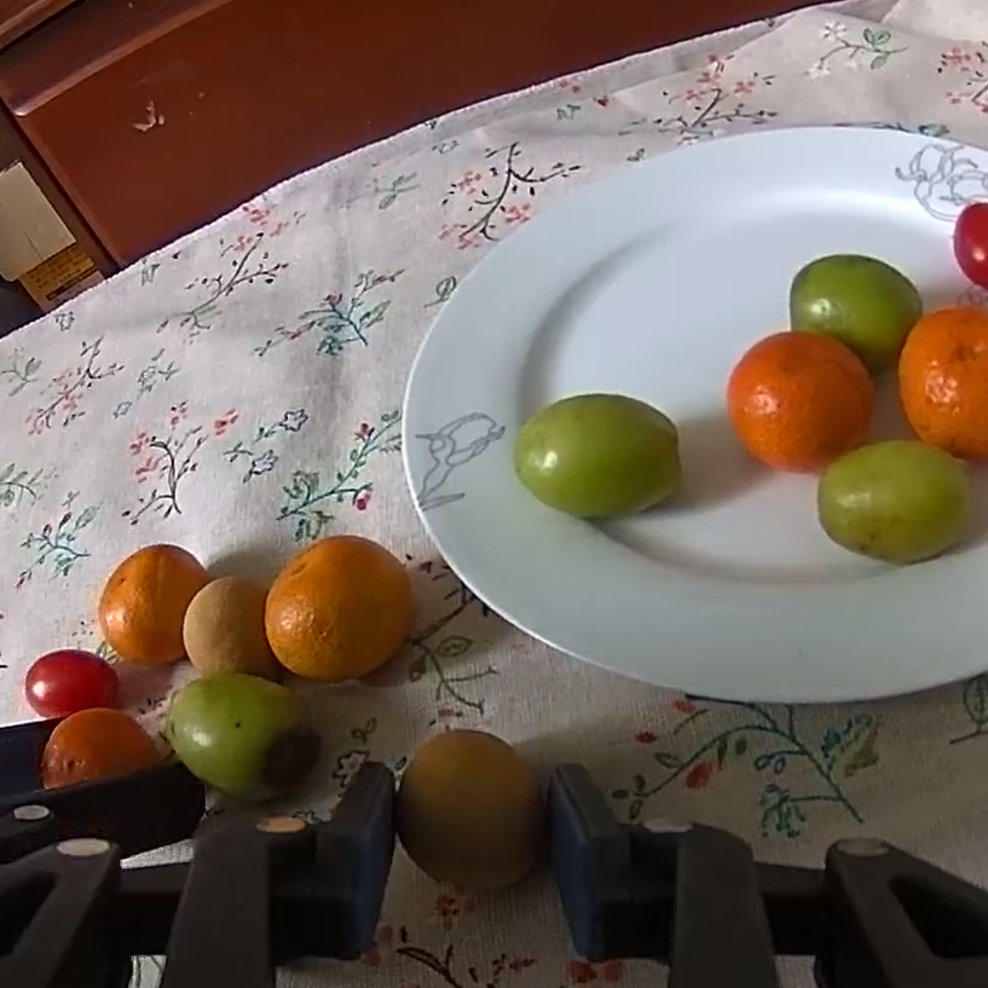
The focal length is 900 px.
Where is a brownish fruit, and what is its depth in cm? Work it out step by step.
Pixel: (469, 809)
Opposite edges: (471, 729), (471, 894)
Size in the image = 894 - 729 = 165 px
Actual size: about 2.7 cm
Distance from the camera = focal length * actual size / size in the image = 900 * 2.7 / 165 = 14.7 cm
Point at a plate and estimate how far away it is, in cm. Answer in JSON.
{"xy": [479, 513], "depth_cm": 20.8}
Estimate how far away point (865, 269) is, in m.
0.186
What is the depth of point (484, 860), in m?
0.136
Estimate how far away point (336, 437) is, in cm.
27.1
